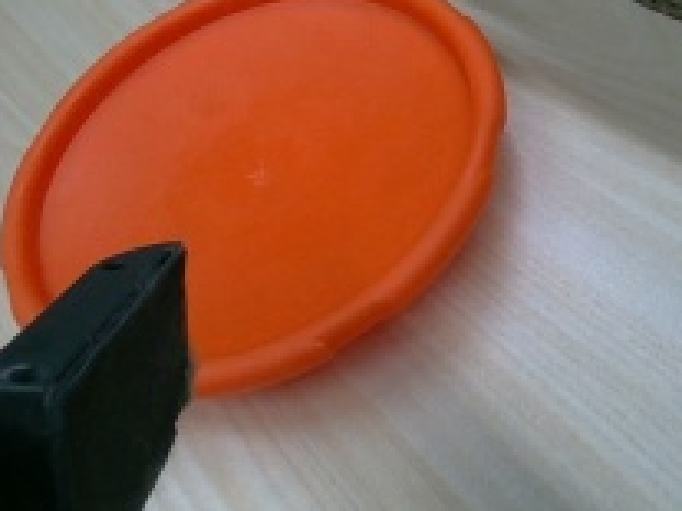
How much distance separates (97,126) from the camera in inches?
9.40

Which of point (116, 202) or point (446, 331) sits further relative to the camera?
point (116, 202)

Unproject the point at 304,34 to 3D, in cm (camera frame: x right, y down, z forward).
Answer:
(-1.2, -7.4, 23.7)

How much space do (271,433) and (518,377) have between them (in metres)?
0.061

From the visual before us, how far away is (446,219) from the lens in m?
0.165

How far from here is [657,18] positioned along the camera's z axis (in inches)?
8.20

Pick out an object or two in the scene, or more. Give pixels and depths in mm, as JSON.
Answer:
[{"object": "orange disc", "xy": [252, 166], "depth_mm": 220}]

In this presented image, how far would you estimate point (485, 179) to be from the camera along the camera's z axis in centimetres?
17.2

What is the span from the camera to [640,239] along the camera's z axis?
0.173 meters

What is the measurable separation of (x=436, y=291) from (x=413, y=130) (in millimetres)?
49

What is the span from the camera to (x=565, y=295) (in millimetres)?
172

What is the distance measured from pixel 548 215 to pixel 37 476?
0.147 meters

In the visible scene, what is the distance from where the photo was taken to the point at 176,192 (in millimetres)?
220

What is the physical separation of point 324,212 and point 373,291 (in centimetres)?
4.8

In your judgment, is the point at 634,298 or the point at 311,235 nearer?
the point at 634,298

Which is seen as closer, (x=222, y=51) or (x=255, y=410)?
(x=255, y=410)

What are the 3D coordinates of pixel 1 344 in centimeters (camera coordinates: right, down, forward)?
(-10.1, 2.7, 22.0)

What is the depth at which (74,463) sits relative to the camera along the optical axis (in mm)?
66
